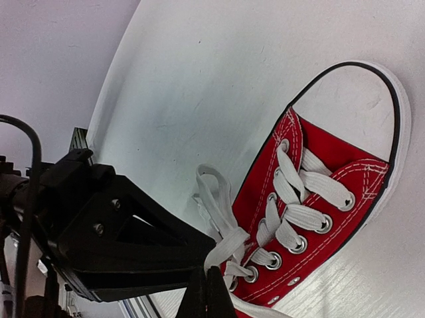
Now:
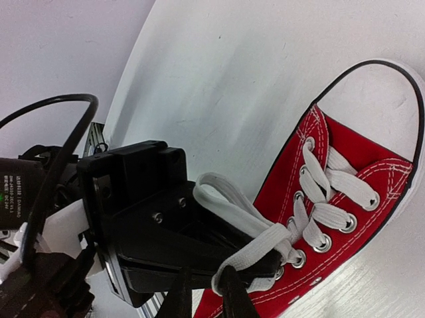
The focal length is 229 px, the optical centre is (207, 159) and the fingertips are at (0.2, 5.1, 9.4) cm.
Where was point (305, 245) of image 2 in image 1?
[279, 247]
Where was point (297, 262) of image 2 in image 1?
[271, 264]
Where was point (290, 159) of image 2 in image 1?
[266, 162]
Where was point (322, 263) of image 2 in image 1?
[298, 263]
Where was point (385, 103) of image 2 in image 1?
[359, 104]
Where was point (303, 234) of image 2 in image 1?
[276, 235]
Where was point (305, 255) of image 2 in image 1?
[280, 257]
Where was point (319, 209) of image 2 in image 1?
[292, 211]
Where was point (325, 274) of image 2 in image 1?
[303, 274]
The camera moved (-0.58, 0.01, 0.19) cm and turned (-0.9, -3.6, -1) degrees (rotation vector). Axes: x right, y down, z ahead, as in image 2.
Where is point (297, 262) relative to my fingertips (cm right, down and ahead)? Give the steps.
In image 1: (271, 264)
Lens distortion: significant, but it mostly cancels in the depth
Corrected for the turn = (271, 264) rotated by (0.9, 3.6, 1) degrees = (284, 263)
Parallax in x = 284 - 297 = -13 px
Pixels from centre = 284 - 207 = 77 px
Depth = (focal length * move right - pixels from centre * move ahead) / parallax = (229 * (-0.58) - 77 * 0.19) / (-13) = (-132.82 - 14.63) / (-13) = -147.45 / (-13) = 11.3 cm
Right of the camera: about 5.1 cm
Down from the camera: about 5.7 cm
From the fingertips = (right, down, depth) - fingertips = (5.1, 5.7, 11.3) - (0.2, 5.1, 9.4) = (4.9, 0.6, 1.9) cm
Between the fingers? maybe
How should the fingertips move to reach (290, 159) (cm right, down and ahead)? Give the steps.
In image 1: (266, 162)
Lens distortion: small
Corrected for the turn = (266, 162) rotated by (0.9, 3.6, 1) degrees = (282, 160)
Parallax in x = 282 - 290 = -8 px, too small to triangulate
Depth: about 14.2 cm
Right of the camera: about 5.4 cm
Down from the camera: about 0.0 cm
From the fingertips = (right, down, depth) - fingertips = (5.4, 0.0, 14.2) - (0.2, 5.1, 9.4) = (5.2, -5.1, 4.8) cm
Between the fingers? no
